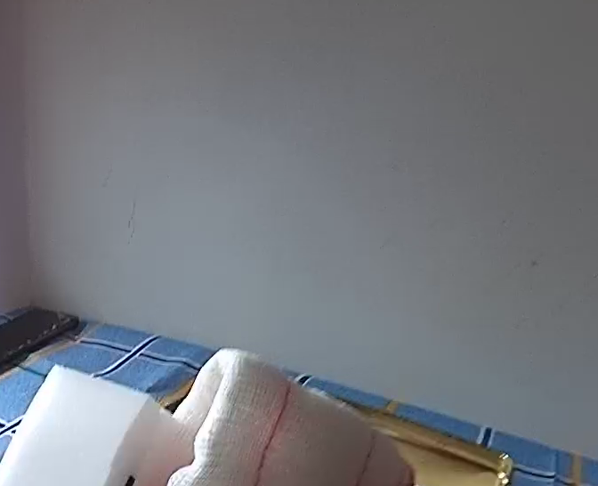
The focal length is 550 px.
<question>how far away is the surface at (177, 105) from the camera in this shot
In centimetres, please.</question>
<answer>47.7 cm</answer>
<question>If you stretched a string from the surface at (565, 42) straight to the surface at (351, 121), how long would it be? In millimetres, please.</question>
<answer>179 mm</answer>
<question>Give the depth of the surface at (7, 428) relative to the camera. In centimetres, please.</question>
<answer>33.2 cm</answer>
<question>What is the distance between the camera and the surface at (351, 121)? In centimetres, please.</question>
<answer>42.5 cm</answer>
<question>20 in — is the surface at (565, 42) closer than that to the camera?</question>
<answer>yes</answer>
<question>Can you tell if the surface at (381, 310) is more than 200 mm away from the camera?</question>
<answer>yes</answer>
